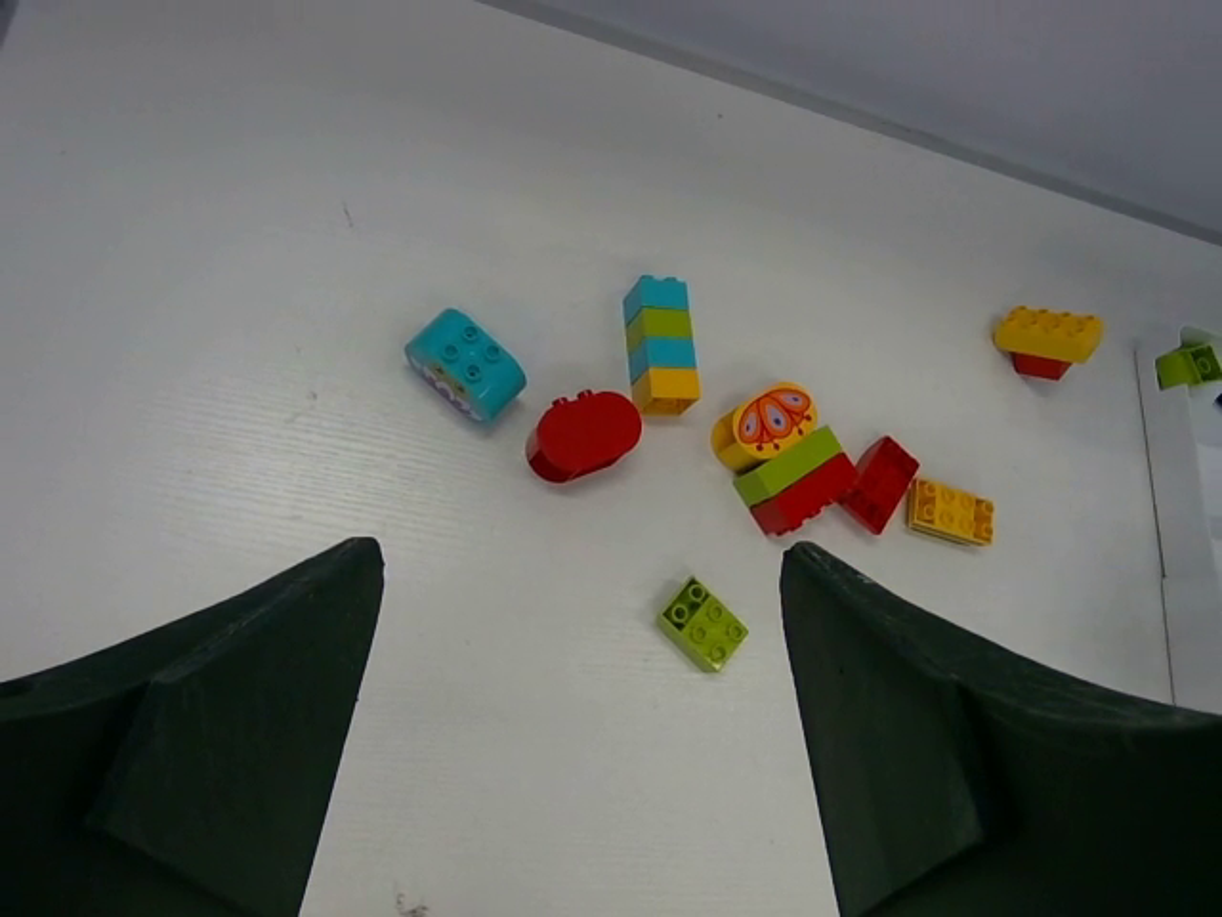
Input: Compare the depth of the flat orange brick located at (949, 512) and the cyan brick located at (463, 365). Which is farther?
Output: the flat orange brick
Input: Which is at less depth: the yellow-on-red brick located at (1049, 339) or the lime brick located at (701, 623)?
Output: the lime brick
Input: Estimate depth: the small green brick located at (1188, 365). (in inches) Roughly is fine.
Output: approximately 24 inches
